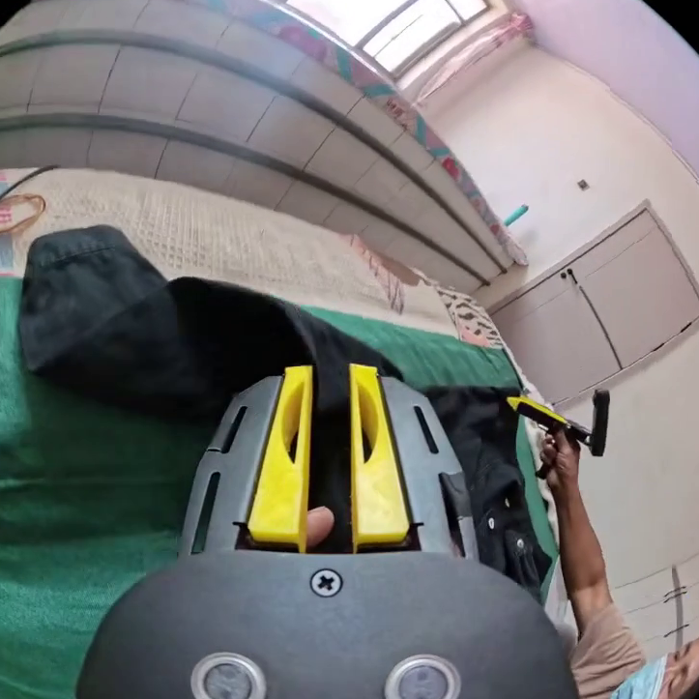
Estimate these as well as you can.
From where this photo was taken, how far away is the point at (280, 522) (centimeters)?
5.9cm
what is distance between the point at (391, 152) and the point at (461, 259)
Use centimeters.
117.8cm
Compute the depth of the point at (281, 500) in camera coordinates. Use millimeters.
64mm
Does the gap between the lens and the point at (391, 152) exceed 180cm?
no
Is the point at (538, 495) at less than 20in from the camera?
no
